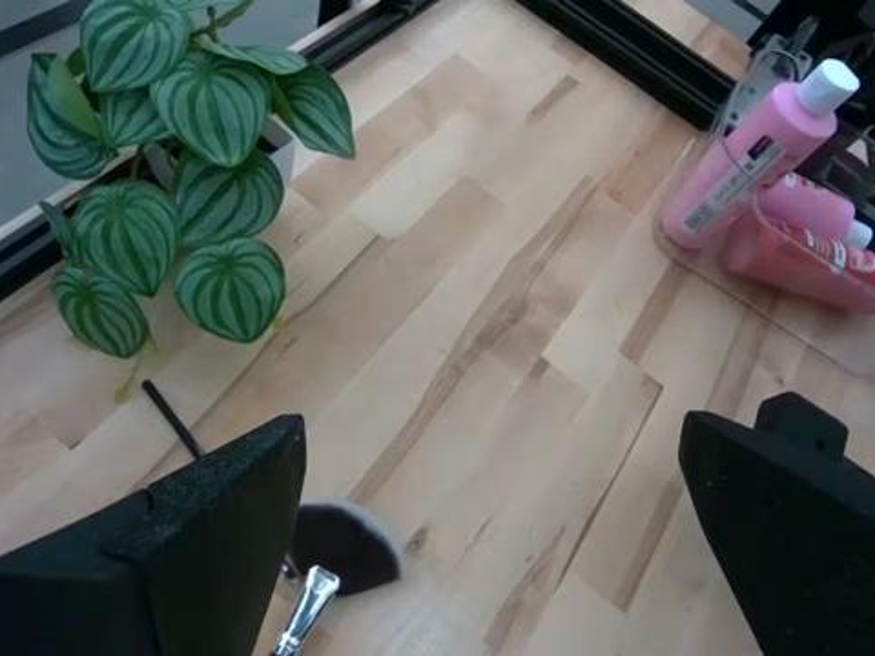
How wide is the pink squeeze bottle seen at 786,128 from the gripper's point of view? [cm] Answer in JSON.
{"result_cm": 4.4}
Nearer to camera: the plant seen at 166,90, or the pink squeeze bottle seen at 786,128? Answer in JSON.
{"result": "plant"}
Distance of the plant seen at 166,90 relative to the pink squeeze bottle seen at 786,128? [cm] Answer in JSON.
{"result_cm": 37.2}
